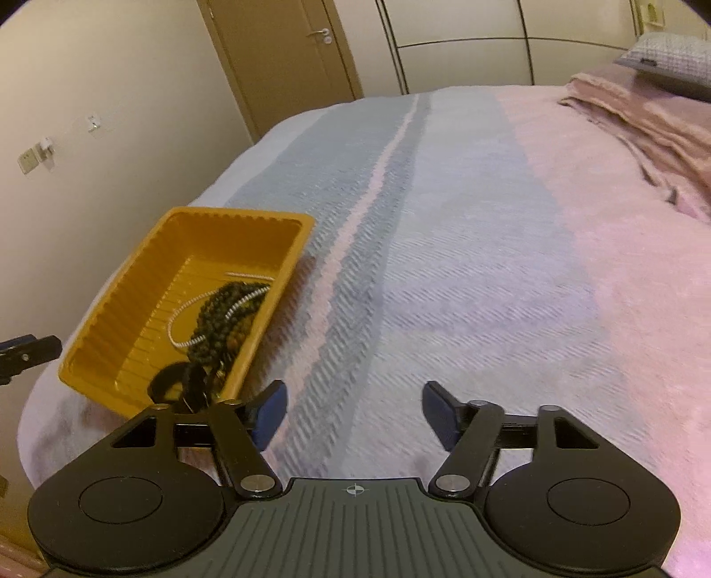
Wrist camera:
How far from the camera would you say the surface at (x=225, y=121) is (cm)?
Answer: In this image, the depth of the surface at (x=225, y=121) is roughly 196.0 cm.
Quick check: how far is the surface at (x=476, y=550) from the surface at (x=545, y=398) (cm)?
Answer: From the surface at (x=476, y=550) to the surface at (x=545, y=398) it is 21.0 cm.
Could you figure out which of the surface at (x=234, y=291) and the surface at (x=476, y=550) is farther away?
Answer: Of the two, the surface at (x=234, y=291) and the surface at (x=476, y=550), the farther is the surface at (x=234, y=291).
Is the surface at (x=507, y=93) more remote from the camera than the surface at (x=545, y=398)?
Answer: Yes.
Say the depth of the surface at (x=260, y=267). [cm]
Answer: The picture puts the surface at (x=260, y=267) at a depth of 39.9 cm.
